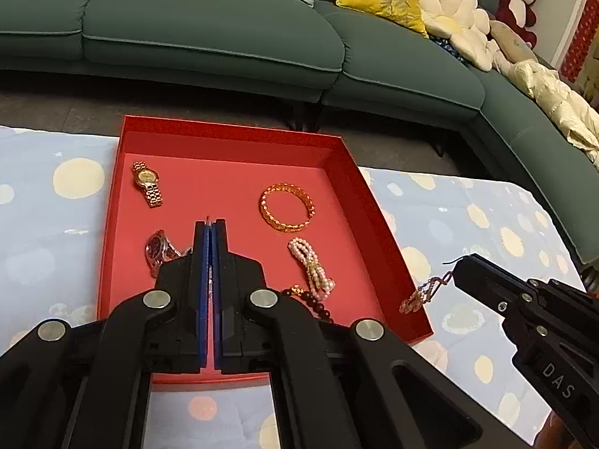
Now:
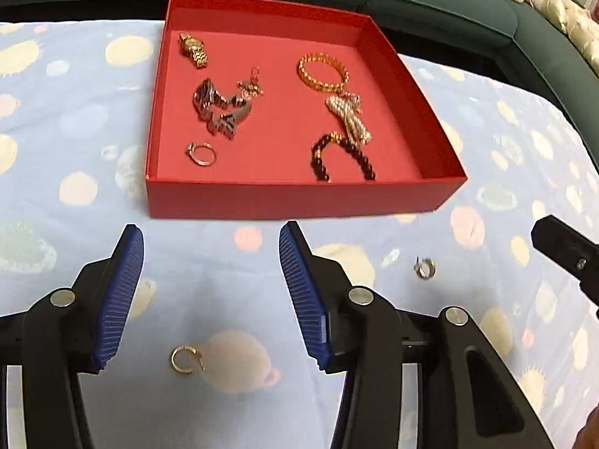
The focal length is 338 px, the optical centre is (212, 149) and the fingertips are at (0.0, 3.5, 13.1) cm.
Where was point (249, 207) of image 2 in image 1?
[203, 386]
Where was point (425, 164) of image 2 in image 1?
[390, 307]
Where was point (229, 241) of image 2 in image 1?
[184, 412]
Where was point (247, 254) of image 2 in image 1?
[202, 422]
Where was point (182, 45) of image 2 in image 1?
[135, 177]
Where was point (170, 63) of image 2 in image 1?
[121, 203]
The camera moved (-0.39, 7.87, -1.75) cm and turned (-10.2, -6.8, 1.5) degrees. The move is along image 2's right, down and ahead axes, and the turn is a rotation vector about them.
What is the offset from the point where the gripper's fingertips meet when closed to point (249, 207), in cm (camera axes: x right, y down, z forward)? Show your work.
Match in image 1: (203, 386)
Lens distortion: too large to triangulate
Depth by eye: about 21.6 cm
Right of the camera = (x - centre x) * depth / focal length = (249 - 212) * 21.6 / 338 = 2.4 cm
Down from the camera = (y - centre y) * depth / focal length = (207 - 149) * 21.6 / 338 = 3.7 cm
From the fingertips = (right, down, depth) - fingertips = (2.4, 3.7, 21.6) - (0.0, 3.5, 13.1) = (2.4, 0.2, 8.5) cm
If I closed now, would that point be between the fingertips? no
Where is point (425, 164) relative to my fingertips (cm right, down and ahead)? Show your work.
Match in image 1: (390, 307)
Lens distortion: too large to triangulate
Depth by eye: about 26.3 cm
Right of the camera: about 19.3 cm
Down from the camera: about 1.4 cm
From the fingertips = (right, down, depth) - fingertips = (19.3, 1.4, 26.3) - (0.0, 3.5, 13.1) = (19.3, -2.1, 13.2) cm
If I closed now, would that point be between the fingertips? no
